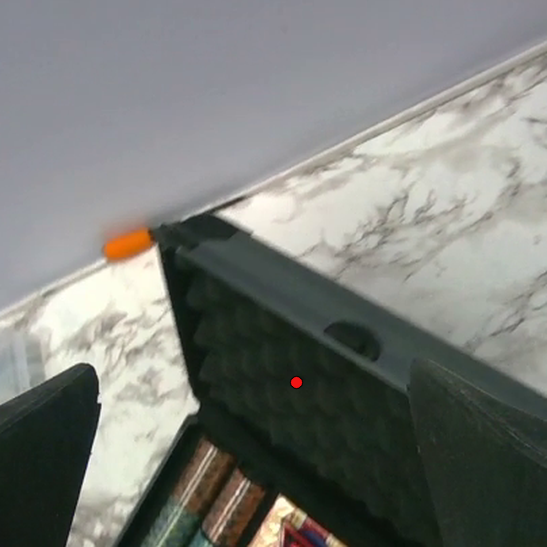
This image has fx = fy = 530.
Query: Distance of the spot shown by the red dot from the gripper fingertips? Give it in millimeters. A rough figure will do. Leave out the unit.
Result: 241
